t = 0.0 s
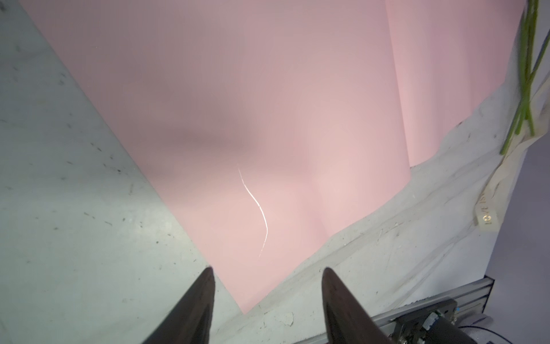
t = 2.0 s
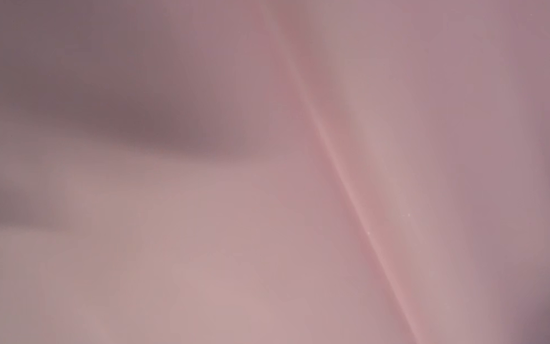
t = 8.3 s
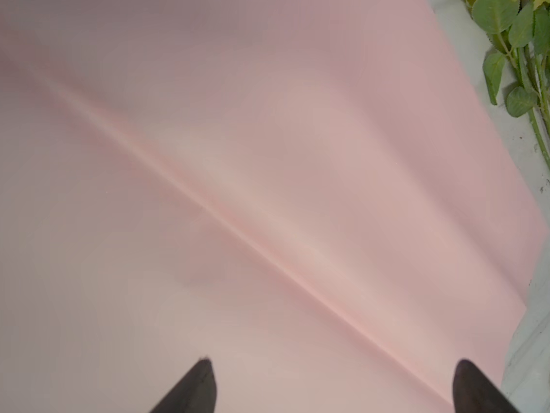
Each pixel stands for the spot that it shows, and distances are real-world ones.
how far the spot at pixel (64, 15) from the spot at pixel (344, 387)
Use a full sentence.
The actual distance between the spot at pixel (64, 15) and the spot at pixel (344, 387) is close to 29.7 cm.
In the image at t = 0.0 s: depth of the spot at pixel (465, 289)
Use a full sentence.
In camera coordinates, the spot at pixel (465, 289) has a depth of 43.9 cm.
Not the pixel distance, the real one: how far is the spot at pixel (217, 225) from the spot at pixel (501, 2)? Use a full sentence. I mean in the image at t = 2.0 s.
The distance of the spot at pixel (217, 225) from the spot at pixel (501, 2) is about 19.0 cm.
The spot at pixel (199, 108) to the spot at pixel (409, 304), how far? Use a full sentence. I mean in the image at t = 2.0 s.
Between the spot at pixel (199, 108) and the spot at pixel (409, 304), the distance is 16.6 cm.
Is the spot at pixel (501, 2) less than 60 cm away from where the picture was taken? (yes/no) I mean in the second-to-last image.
Yes
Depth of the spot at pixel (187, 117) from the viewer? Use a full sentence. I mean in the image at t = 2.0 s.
The camera is separated from the spot at pixel (187, 117) by 14.2 cm.
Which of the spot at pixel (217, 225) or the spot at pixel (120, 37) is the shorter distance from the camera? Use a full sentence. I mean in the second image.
For the spot at pixel (217, 225) versus the spot at pixel (120, 37), closer to the camera is the spot at pixel (120, 37).
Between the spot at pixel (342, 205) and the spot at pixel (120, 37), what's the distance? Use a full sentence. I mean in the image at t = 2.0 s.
The distance from the spot at pixel (342, 205) to the spot at pixel (120, 37) is 12.0 cm.
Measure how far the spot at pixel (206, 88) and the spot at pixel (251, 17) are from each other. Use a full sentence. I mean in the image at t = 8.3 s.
As the crow flies, the spot at pixel (206, 88) to the spot at pixel (251, 17) is 5.4 cm.
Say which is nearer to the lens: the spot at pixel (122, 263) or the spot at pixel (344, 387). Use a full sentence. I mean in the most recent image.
In the depth comparison of the spot at pixel (122, 263) and the spot at pixel (344, 387), the closer one is the spot at pixel (122, 263).
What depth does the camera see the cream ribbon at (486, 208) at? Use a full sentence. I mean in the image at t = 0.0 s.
As far as I can tell, the cream ribbon at (486, 208) is 36.3 cm from the camera.
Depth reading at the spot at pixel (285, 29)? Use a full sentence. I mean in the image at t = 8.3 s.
Along the camera's viewing axis, the spot at pixel (285, 29) is 22.5 cm out.
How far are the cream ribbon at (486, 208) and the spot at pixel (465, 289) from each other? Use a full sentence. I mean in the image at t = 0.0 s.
The actual distance between the cream ribbon at (486, 208) and the spot at pixel (465, 289) is close to 20.5 cm.
